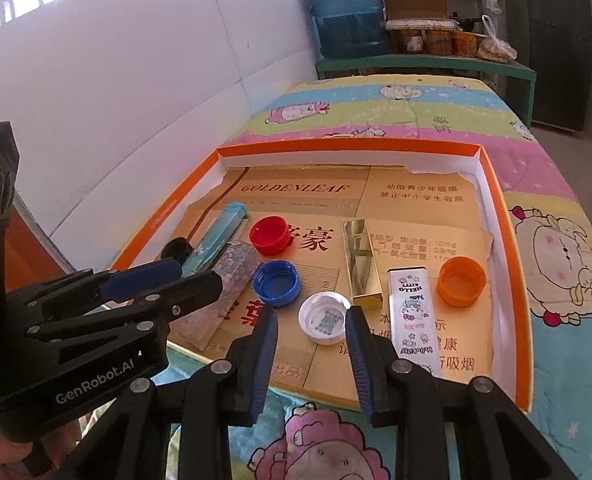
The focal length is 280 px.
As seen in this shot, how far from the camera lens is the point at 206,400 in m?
0.063

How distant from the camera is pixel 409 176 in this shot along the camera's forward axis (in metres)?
0.240

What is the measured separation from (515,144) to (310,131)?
28.5 centimetres

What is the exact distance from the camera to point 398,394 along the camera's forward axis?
2.65 inches

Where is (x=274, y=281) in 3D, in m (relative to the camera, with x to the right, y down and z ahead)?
(-0.014, 0.028, 0.183)

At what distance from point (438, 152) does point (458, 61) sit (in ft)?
2.539

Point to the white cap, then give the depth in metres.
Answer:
[324,317], 0.156 metres

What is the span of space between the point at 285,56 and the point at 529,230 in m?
0.724

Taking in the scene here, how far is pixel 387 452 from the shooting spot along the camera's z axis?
0.316 feet

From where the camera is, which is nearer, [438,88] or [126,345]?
[126,345]

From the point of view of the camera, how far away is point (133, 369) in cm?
7.3

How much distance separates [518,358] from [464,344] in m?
0.036

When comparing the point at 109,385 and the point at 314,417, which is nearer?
the point at 109,385

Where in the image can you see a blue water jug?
(347,13)

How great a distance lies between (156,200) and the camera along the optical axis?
1.114ft

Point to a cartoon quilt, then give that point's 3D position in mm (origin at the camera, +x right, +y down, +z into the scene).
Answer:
(397, 111), at (155, -201, 371)

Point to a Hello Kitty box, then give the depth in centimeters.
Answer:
(411, 314), 13.5 centimeters

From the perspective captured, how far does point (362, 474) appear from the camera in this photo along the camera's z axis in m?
0.092

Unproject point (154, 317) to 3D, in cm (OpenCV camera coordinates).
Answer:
(-5.9, 3.2, 9.9)

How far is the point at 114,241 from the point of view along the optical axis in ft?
0.927
